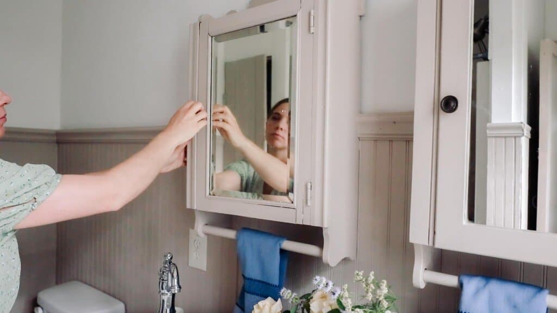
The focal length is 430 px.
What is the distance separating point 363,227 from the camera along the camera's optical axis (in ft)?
3.01

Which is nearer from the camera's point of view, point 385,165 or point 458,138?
point 458,138

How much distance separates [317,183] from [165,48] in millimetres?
781

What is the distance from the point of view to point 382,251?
0.90 m

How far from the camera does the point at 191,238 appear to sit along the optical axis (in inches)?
49.4

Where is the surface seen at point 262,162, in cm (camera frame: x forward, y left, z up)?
(90, 3, -1)

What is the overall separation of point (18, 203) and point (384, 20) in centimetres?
79

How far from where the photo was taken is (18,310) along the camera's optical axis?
1645 millimetres

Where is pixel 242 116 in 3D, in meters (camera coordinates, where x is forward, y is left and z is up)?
(0.94, 0.08, 0.09)

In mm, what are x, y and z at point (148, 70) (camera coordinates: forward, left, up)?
(1390, 426, 280)

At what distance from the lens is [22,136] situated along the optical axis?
1.64 meters

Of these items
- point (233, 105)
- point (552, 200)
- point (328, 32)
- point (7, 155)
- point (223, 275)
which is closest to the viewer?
point (552, 200)

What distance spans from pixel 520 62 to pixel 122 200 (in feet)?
2.47

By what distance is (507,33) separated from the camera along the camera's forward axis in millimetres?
641

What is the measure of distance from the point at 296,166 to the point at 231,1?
552mm

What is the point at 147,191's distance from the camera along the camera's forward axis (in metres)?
1.39

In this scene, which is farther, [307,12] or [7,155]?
[7,155]

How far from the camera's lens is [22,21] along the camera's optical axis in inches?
65.1

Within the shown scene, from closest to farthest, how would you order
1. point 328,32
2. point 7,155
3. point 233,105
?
point 328,32
point 233,105
point 7,155

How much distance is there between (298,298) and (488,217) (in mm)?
357

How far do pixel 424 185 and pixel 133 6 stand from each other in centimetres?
118

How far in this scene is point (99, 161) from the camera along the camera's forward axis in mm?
1556
